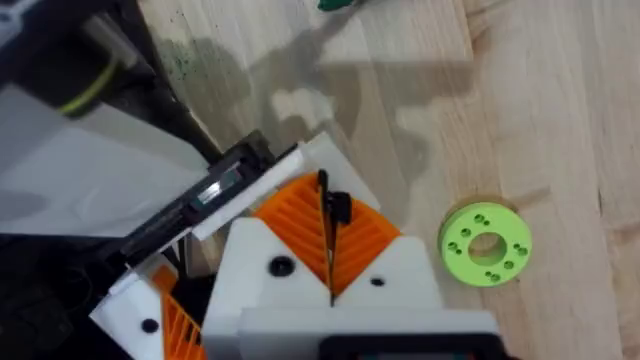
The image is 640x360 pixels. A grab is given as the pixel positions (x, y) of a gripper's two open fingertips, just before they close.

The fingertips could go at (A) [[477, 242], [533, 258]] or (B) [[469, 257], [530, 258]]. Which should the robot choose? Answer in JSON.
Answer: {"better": "A", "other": "finger_hits_object"}

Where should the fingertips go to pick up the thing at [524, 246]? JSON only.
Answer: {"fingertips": [[437, 269], [480, 241]]}

